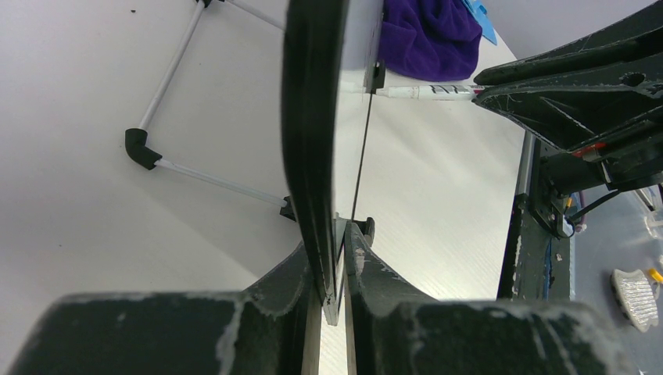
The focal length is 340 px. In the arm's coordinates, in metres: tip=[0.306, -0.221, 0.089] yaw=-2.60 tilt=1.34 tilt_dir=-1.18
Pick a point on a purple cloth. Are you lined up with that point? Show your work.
Purple cloth: pixel (431, 29)
Going straight down, the gripper lands at: (262, 264)
Error right in the picture: about 0.186 m
Error up in the picture: about 0.304 m
Picture right, in the arm's axes = (cos(yaw), sin(yaw)) = (cos(-2.60), sin(-2.60)) = (-0.857, -0.516)
Picture up, in the arm's axes = (-sin(yaw), cos(yaw)) = (0.516, -0.857)
Move = error right * picture right + error up * picture up = 0.186 * (-0.857, -0.516) + 0.304 * (0.516, -0.857) = (-0.003, -0.357) m
Target = tip + move = (0.306, -0.221) + (-0.003, -0.357) = (0.303, -0.578) m
Length of the move = sqrt((-0.003)^2 + (-0.357)^2) = 0.357 m
Lined up (within 0.02 m)? 0.357 >= 0.02, so no
